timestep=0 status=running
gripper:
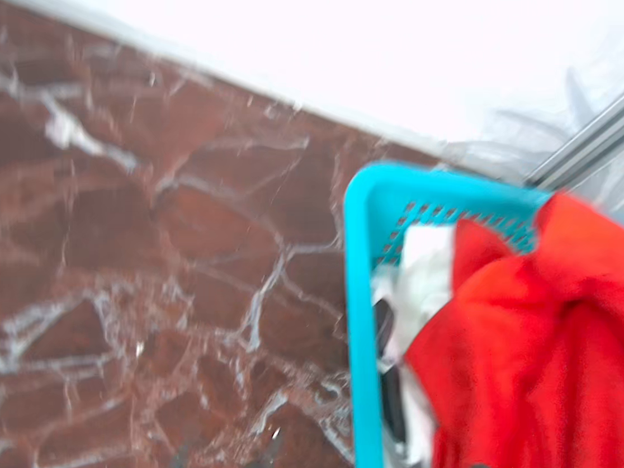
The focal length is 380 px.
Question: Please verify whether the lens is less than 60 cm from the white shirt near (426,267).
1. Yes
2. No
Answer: 1

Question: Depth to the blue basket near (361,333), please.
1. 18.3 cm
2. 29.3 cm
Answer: 1

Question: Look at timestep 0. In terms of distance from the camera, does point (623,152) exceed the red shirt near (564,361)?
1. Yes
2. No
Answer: 1

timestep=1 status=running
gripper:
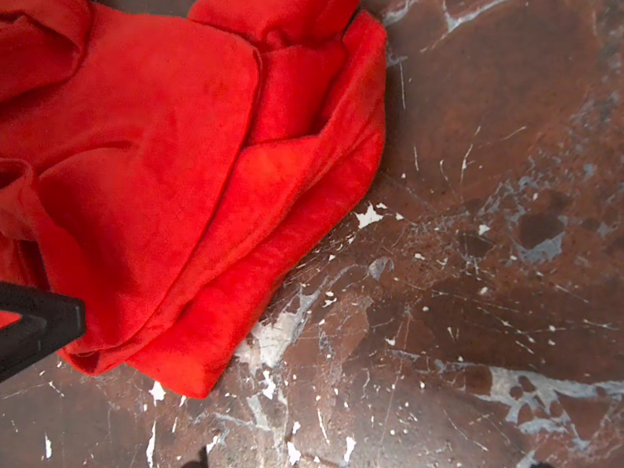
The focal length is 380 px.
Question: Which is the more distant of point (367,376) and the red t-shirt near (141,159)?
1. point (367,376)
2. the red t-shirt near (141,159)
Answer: 2

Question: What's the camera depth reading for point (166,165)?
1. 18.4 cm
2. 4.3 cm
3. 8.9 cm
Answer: 1

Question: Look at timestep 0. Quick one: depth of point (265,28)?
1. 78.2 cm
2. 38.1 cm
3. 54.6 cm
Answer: 2

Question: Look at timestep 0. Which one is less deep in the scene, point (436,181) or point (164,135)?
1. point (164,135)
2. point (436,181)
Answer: 2

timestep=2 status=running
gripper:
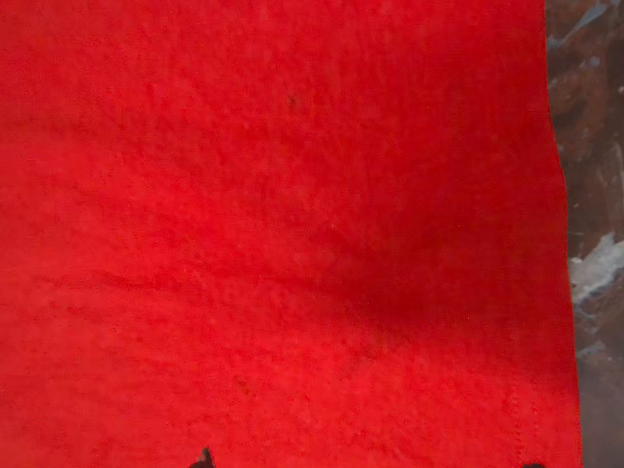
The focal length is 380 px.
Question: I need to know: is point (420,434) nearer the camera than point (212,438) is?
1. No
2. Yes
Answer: 2

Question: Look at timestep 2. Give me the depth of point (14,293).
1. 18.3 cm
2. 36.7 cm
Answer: 1

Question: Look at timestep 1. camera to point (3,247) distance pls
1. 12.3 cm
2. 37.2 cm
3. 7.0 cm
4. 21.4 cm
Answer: 4

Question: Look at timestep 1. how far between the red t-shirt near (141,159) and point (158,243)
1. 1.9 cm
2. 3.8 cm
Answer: 2

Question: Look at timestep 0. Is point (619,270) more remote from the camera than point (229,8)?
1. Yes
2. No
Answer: 2

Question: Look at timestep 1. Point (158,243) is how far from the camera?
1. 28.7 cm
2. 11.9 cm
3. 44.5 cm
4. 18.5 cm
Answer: 4

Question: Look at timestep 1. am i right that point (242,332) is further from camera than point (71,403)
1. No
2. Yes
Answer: 1

